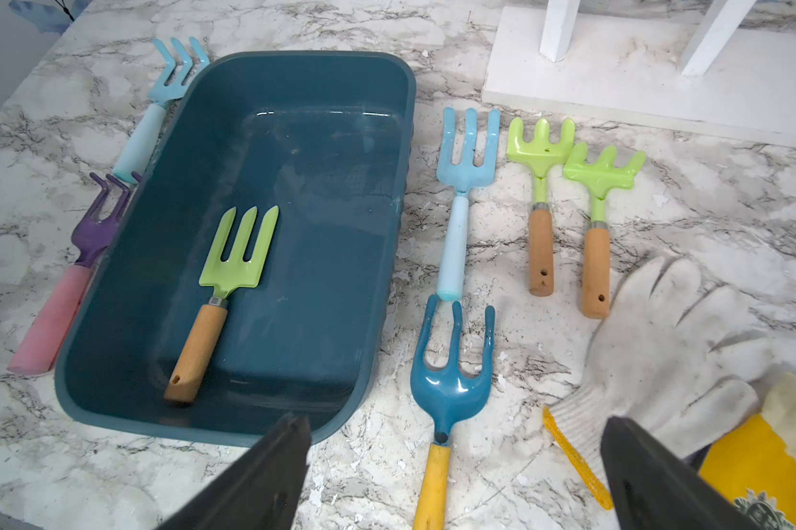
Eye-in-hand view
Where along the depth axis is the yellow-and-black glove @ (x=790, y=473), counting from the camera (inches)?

9.0

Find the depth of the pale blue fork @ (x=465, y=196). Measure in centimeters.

33.6

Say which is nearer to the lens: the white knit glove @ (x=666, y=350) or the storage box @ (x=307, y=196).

white knit glove

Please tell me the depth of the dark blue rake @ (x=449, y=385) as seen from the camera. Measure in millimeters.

277

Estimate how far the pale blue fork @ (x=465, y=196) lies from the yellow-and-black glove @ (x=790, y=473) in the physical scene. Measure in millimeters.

323

